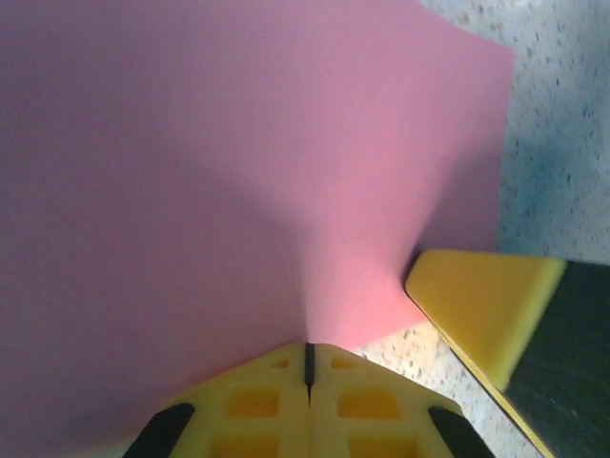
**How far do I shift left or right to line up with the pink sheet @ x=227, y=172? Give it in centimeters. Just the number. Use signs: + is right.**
-1.7

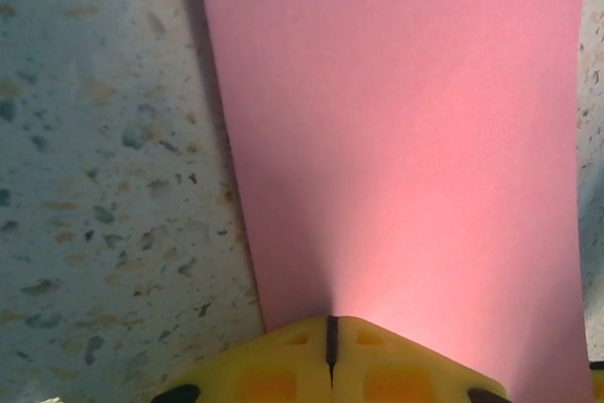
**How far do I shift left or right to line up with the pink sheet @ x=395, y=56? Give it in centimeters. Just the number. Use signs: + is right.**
1.1

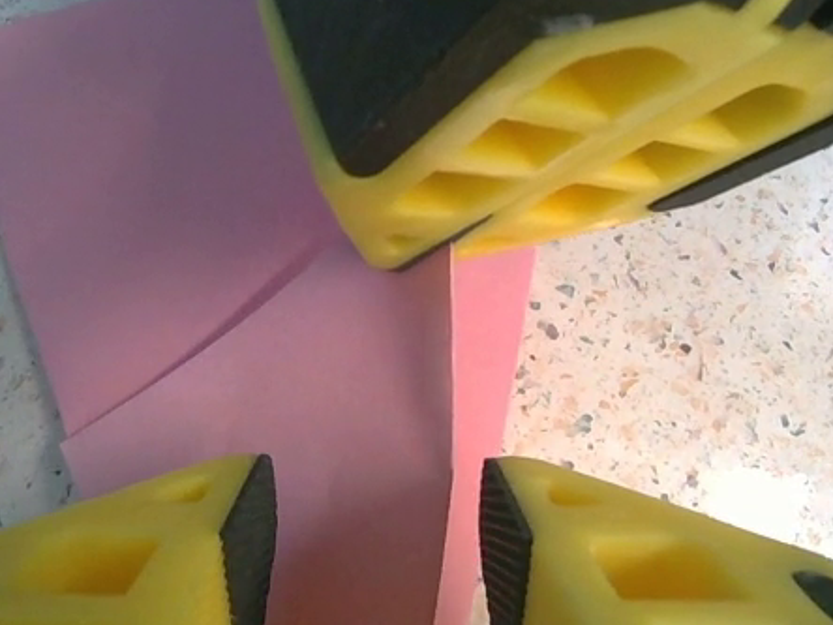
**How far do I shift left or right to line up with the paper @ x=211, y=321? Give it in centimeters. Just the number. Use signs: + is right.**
-3.2

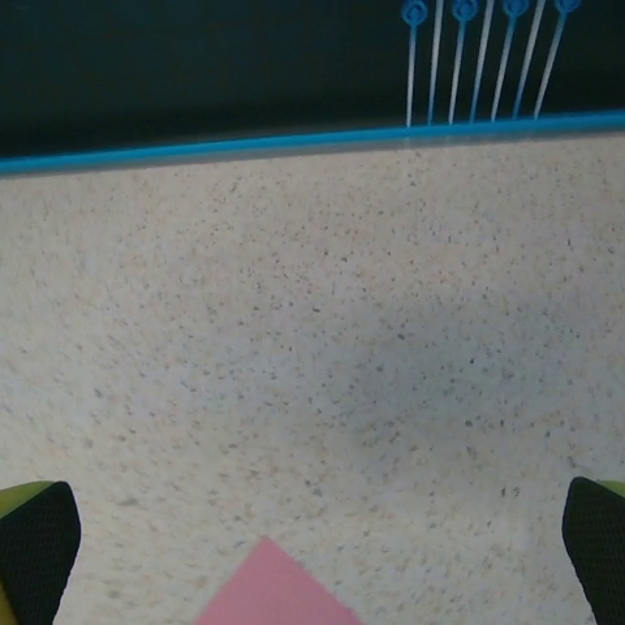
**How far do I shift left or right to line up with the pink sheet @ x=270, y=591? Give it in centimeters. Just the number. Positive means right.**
-2.3

